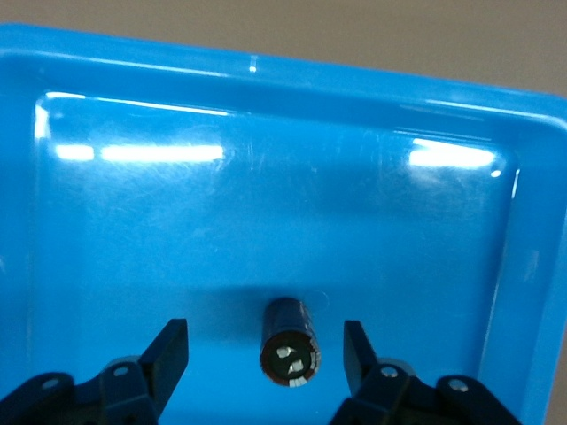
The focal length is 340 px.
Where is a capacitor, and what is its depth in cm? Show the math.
Location: (290, 354)
Edge pixels: (262, 339), (317, 344)
Size in the image = √((317 − 262)² + (344 − 339)²) = 55 px
Real size ≈ 2.7 cm
Depth = focal length × real size / size in the image = 340 × 2.7 / 55 = 16.7 cm
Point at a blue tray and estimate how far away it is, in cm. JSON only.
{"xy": [199, 185], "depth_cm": 19.9}
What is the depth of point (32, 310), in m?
0.203
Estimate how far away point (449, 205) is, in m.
0.209
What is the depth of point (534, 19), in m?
0.197
